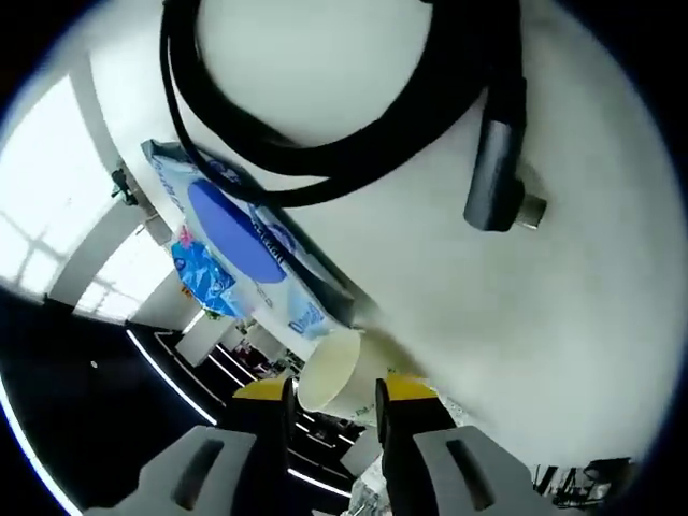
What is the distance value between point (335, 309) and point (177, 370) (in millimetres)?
5062

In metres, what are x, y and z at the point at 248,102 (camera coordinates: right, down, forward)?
(-0.038, -0.072, 0.071)

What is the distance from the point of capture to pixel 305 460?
3.248 meters

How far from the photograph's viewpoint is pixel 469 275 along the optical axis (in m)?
0.074

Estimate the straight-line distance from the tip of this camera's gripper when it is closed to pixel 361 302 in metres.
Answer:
0.040

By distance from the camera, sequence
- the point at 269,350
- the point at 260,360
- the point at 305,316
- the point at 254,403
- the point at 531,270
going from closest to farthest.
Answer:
the point at 531,270, the point at 254,403, the point at 305,316, the point at 269,350, the point at 260,360

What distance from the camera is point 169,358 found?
3.501 metres

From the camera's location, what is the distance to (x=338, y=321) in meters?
0.125

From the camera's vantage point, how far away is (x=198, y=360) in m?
3.973

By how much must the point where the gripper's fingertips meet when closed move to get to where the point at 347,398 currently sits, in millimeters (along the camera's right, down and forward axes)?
(8, 36, 15)

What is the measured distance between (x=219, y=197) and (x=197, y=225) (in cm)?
8.8

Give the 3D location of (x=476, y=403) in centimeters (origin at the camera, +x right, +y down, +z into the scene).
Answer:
(13.1, 12.5, 16.0)

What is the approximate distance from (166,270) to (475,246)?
4629mm

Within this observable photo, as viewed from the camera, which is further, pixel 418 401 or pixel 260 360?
pixel 260 360

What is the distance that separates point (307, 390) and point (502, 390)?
0.153 meters

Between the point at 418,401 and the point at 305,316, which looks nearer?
the point at 418,401

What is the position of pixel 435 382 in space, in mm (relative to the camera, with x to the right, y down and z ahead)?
(88, 100, 176)

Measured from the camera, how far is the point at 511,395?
112 mm

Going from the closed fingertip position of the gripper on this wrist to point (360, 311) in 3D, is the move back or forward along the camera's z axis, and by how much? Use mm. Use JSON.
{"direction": "forward", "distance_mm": 30}

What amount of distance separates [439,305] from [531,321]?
45mm

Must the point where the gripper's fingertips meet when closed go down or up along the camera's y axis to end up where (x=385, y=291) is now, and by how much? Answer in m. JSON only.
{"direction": "up", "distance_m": 0.040}

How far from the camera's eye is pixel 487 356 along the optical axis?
101mm

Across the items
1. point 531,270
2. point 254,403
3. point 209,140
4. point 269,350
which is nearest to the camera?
point 531,270

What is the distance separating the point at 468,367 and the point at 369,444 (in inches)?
183.41

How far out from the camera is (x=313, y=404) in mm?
150

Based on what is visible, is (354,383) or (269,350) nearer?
(354,383)

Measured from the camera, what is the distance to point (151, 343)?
11.071 ft
